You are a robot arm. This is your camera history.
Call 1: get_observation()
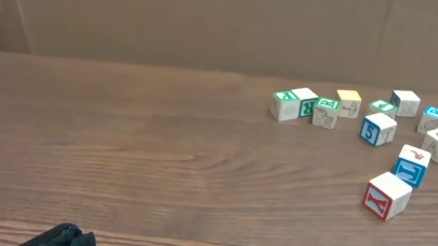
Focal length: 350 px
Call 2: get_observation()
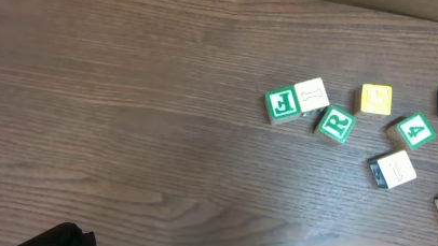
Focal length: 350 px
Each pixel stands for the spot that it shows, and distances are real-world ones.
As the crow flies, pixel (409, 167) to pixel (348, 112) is 3.4 inches.
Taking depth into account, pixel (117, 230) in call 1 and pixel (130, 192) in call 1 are 1.9 inches apart.
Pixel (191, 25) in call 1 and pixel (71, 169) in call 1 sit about 13.4 inches from each other.
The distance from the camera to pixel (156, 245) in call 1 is 11.9 inches.
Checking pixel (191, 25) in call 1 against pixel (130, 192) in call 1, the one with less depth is pixel (130, 192) in call 1.
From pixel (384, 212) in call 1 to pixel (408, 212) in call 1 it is 1.3 inches.
